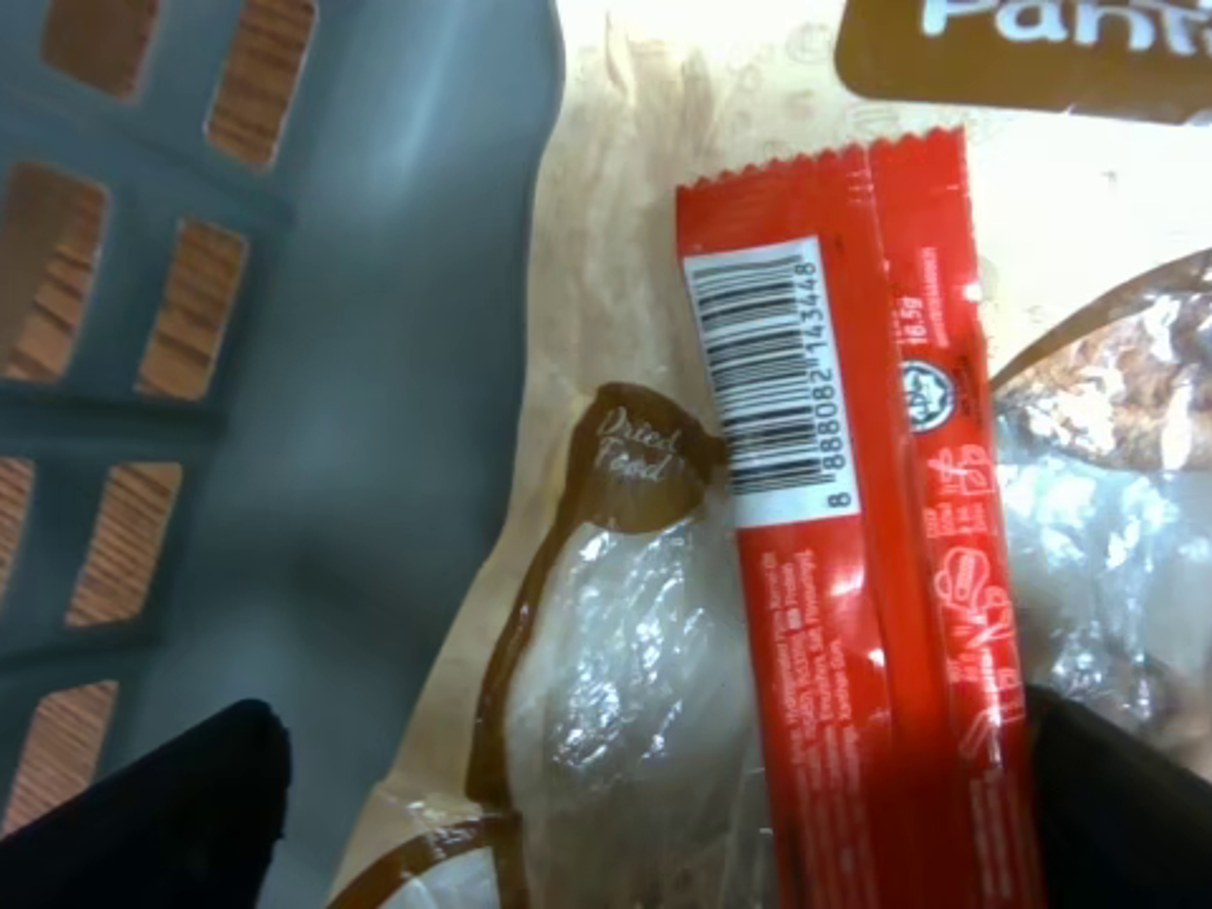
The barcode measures 1.3 centimetres across.
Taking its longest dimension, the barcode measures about 2.9 centimetres.
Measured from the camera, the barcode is 8.6 centimetres away.
